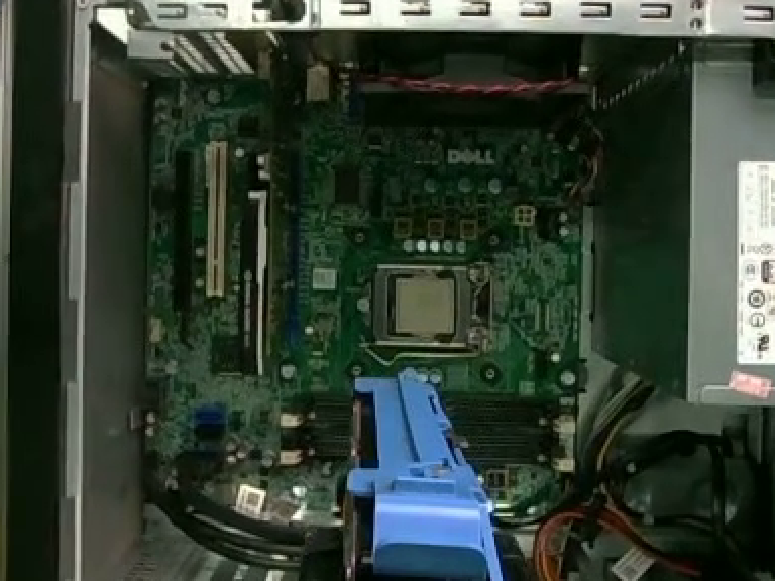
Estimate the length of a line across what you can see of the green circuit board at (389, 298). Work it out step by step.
Physical size ≈ 24.2 cm
Endpoints: (148, 298), (580, 298)
Apparent size = 580 - 148 = 432 px
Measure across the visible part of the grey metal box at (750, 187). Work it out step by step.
Physical size ≈ 12.8 cm
Endpoints: (743, 402), (754, 67)
Apparent size = sqrt((754 - 743)^2 + (402 - 67)^2) = 335 px
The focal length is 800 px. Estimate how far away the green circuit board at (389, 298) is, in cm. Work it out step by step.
Distance from the camera = focal length * physical size / apparent size = 800 * 24.2 / 432 = 44.8 cm
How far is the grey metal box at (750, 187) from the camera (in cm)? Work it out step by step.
Distance from the camera = focal length * physical size / apparent size = 800 * 12.8 / 335 = 30.6 cm
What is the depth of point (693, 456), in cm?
45.1
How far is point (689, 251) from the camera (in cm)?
30.7
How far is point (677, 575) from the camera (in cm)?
40.8
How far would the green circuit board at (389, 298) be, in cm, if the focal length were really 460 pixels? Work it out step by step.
Distance from the camera = focal length * physical size / apparent size = 460 * 24.2 / 432 = 25.8 cm
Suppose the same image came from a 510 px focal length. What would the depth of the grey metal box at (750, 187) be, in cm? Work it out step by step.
Distance from the camera = focal length * physical size / apparent size = 510 * 12.8 / 335 = 19.5 cm
